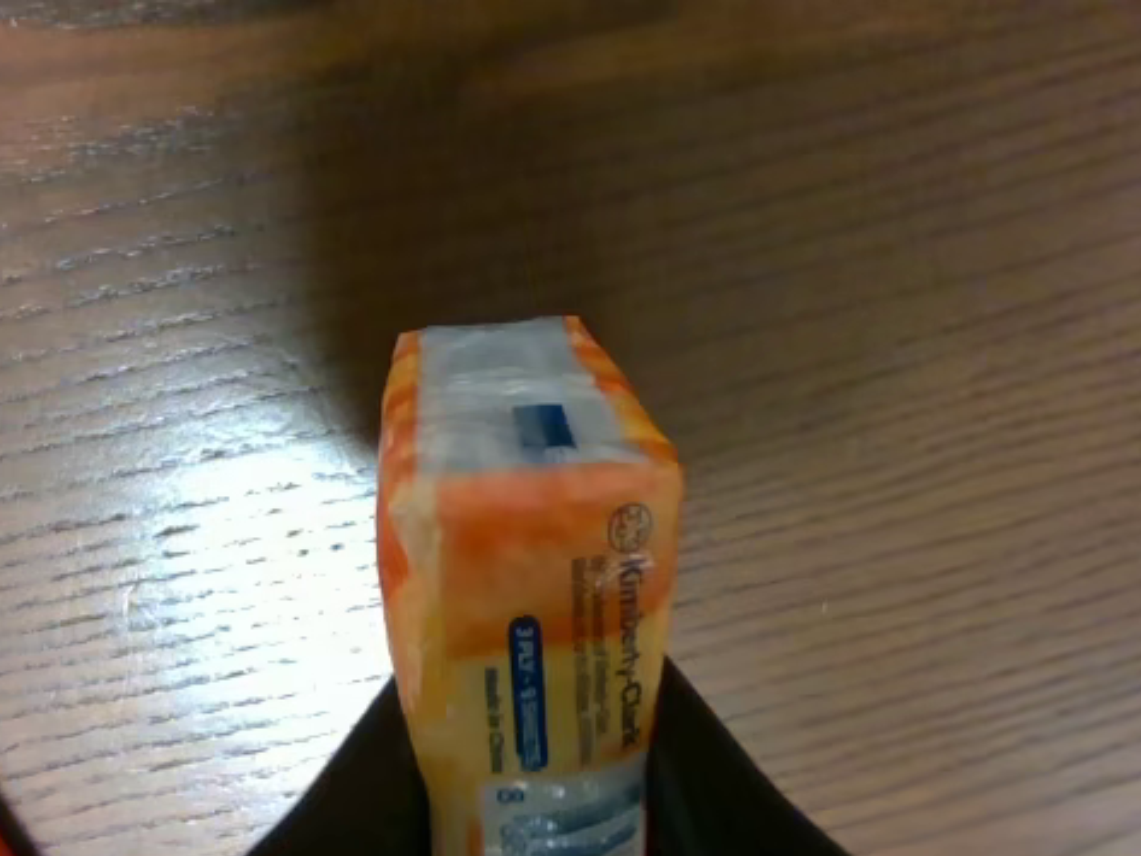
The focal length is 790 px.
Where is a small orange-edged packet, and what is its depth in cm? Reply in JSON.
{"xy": [531, 481], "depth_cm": 6.2}
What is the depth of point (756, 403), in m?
0.12
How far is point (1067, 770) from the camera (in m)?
0.15
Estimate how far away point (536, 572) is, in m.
0.06
